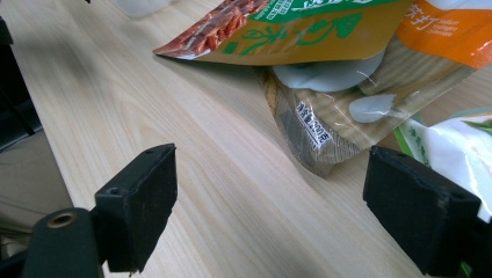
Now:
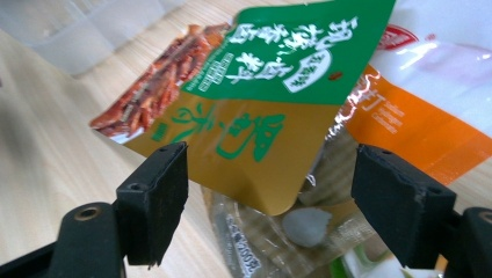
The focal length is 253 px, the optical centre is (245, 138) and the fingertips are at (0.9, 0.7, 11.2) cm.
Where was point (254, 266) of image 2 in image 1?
[325, 138]
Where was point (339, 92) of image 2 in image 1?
out of view
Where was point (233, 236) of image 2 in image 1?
[303, 119]
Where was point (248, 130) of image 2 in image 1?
[327, 27]
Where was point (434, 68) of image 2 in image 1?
out of view
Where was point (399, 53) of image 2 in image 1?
out of view
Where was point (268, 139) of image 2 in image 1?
[348, 27]
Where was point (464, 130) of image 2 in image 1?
out of view
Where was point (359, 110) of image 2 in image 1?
[414, 30]
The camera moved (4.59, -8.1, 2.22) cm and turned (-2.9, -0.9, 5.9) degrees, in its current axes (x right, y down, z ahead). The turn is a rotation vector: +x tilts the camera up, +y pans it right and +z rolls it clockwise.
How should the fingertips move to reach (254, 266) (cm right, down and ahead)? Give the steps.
In image 1: (325, 138)
Lens distortion: small
With the camera's turn undone = (325, 138) rotated by (2.9, 0.9, -5.9) degrees = (328, 117)
Disparity in y = 117 - 266 = -149 px
Pixels from centre = 117 - 138 = -21 px
Depth = (focal length * move down - pixels from centre * move ahead) / disparity = (253 * (-8.1) - (-21) * 2.22) / (-149) = (-2049.3 - (-46.62)) / (-149) = -2002.68 / (-149) = 13.4 cm
Right of the camera = (x - centre x) * depth / focal length = (254 - 245) * 13.4 / 253 = 0.5 cm
Down from the camera = (y - centre y) * depth / focal length = (266 - 138) * 13.4 / 253 = 6.8 cm
Offset = (right, down, depth) - fingertips = (0.5, 6.8, 13.4) - (0.9, 0.7, 11.2) = (-0.4, 6.1, 2.2) cm
Would closing now pinch that exact spot? no
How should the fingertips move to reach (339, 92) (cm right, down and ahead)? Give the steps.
In image 1: out of view, so can't triangulate
Depth: about 12.3 cm
Right of the camera = (x - centre x) * depth / focal length = (339 - 245) * 12.3 / 253 = 4.6 cm
Down from the camera = (y - centre y) * depth / focal length = (92 - 138) * 12.3 / 253 = -2.2 cm
Offset = (right, down, depth) - fingertips = (4.6, -2.2, 12.3) - (0.9, 0.7, 11.2) = (3.7, -2.9, 1.1) cm
Would closing now pinch that exact spot? no
